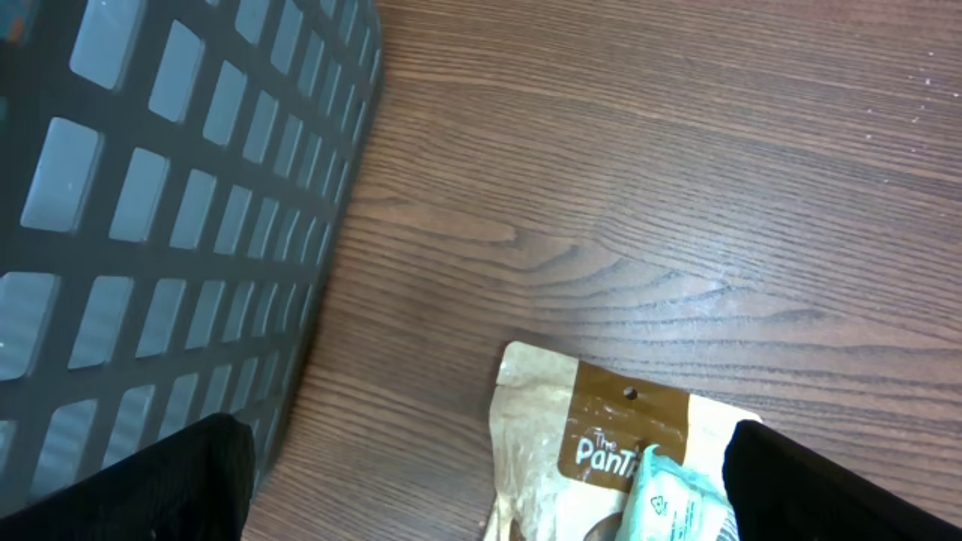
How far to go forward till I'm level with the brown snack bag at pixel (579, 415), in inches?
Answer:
It's 5.4 inches.
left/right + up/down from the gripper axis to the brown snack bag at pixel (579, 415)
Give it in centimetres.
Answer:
You'd move 5.4 centimetres right and 11.9 centimetres down.
